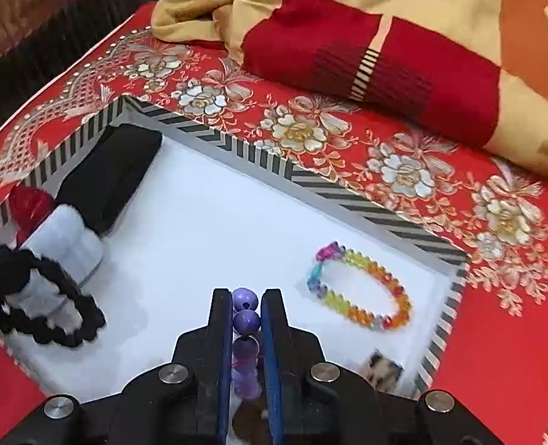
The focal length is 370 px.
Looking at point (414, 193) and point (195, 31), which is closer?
point (414, 193)

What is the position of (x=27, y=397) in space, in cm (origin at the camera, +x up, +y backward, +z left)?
(-12.9, -20.0, 17.1)

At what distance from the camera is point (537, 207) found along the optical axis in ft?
0.989

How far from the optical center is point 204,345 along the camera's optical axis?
3.38 inches

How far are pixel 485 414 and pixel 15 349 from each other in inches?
13.62

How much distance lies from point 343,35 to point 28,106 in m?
0.381

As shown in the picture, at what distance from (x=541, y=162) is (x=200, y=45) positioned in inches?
16.34

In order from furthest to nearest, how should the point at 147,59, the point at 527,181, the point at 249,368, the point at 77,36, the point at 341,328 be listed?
the point at 77,36
the point at 147,59
the point at 527,181
the point at 341,328
the point at 249,368

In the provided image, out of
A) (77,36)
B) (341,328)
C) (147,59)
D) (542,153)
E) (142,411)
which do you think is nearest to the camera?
(142,411)

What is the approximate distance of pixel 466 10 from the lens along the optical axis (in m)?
0.328

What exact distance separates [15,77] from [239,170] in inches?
16.47

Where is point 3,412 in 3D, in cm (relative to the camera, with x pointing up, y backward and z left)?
(-14.4, -19.1, 19.2)

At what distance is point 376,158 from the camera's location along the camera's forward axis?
1.068ft

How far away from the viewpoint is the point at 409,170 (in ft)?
1.049

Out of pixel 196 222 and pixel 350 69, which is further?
pixel 350 69

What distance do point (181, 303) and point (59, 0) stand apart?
0.520 metres

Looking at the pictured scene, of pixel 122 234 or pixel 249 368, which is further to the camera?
pixel 122 234

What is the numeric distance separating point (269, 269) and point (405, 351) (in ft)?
0.370

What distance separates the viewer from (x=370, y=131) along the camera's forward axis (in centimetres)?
34.3

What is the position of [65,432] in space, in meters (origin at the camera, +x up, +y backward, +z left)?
(-0.039, -0.051, 0.036)

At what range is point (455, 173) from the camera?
1.050 feet

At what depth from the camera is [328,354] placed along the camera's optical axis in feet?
0.757

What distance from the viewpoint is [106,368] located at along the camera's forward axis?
0.218 m
